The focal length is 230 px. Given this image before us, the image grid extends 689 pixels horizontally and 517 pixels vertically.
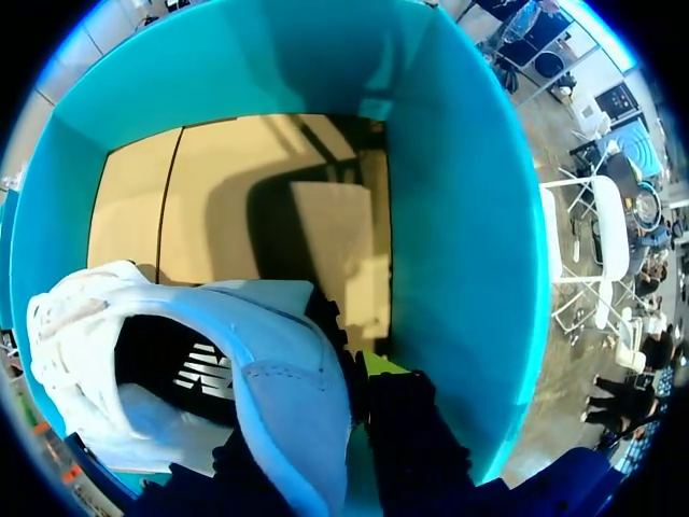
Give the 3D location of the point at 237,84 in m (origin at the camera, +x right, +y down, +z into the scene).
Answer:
(-0.087, -0.149, 0.130)

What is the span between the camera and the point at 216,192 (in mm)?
171

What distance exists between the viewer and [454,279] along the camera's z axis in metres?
0.099

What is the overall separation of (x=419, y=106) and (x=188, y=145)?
0.697 ft

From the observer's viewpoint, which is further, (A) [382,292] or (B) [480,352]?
(A) [382,292]

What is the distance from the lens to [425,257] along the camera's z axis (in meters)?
0.130

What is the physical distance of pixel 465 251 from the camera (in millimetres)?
90

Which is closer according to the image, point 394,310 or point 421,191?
point 421,191

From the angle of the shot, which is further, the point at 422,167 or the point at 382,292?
the point at 382,292

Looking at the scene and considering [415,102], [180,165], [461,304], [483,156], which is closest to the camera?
[483,156]

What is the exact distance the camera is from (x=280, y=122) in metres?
0.181

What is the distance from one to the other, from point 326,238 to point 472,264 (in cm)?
11.8

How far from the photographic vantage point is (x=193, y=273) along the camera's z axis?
164 mm

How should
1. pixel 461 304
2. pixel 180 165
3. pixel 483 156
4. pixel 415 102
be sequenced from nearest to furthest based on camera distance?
1. pixel 483 156
2. pixel 461 304
3. pixel 415 102
4. pixel 180 165

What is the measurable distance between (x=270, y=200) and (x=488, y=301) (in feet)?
0.550

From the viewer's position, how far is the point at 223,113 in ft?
0.540

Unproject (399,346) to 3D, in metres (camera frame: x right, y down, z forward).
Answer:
(0.044, 0.064, 0.165)

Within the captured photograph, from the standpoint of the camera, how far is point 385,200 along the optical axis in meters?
0.188

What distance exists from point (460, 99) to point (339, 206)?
12.5cm

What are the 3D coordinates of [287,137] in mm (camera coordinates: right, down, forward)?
(-50, -115, 181)

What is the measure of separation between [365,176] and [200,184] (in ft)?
0.492

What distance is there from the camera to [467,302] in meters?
0.088

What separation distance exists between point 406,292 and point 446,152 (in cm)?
9.7
